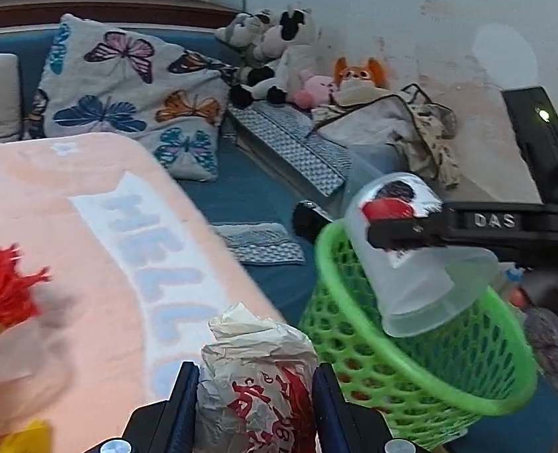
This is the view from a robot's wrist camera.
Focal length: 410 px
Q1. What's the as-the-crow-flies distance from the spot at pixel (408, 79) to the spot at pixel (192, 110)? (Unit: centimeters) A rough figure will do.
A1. 64cm

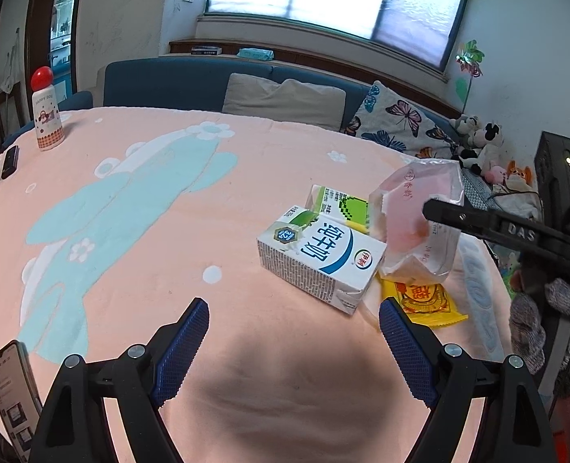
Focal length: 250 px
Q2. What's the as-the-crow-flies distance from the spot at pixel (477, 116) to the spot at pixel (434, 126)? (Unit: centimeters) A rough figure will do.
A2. 46cm

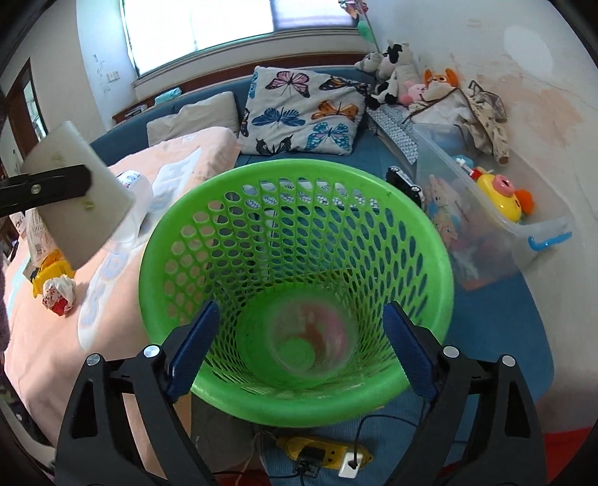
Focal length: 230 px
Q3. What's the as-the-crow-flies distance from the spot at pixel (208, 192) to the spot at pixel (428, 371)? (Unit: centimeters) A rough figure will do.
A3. 24cm

